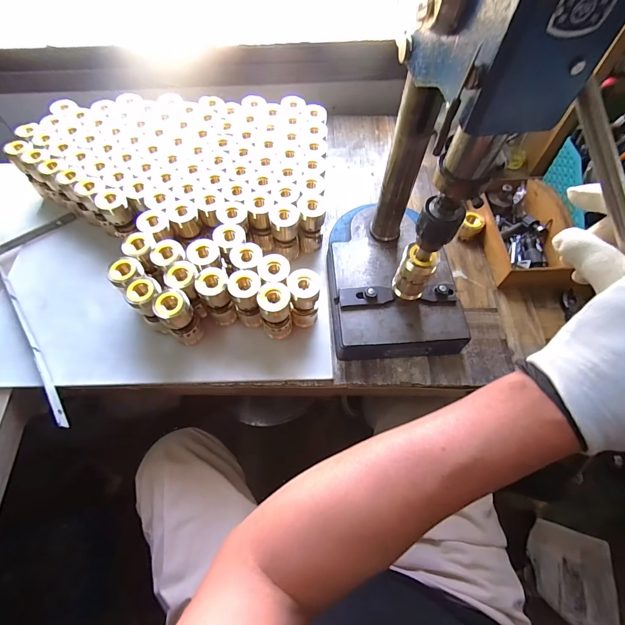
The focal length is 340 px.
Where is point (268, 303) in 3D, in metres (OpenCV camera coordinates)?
(-0.055, -0.011, 0.432)

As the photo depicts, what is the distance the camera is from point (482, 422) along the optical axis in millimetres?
230

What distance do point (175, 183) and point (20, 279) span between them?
285 millimetres

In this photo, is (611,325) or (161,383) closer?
(611,325)

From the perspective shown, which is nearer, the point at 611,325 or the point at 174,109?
the point at 611,325

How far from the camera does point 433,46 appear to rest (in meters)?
0.26

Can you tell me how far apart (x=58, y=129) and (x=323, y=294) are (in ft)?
1.72

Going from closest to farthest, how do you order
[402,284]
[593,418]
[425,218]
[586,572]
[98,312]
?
[593,418] < [425,218] < [402,284] < [98,312] < [586,572]

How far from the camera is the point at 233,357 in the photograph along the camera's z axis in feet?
1.59

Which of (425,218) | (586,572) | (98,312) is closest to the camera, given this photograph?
(425,218)

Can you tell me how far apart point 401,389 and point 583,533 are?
3.179 feet

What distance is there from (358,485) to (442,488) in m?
0.05

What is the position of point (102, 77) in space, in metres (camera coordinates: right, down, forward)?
(-0.444, -0.497, 0.728)

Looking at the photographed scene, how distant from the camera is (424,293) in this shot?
0.48 metres

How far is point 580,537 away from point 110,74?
64.48 inches

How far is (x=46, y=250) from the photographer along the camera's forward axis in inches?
22.16

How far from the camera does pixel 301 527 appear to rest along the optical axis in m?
0.23

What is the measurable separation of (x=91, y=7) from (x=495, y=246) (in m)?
0.84

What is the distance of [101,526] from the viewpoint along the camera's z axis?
97.2cm

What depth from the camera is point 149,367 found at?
47.6 centimetres

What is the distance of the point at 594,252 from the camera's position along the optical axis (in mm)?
261

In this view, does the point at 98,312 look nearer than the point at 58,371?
No

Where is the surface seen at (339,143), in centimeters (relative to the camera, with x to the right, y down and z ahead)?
(5.6, -34.8, 70.8)
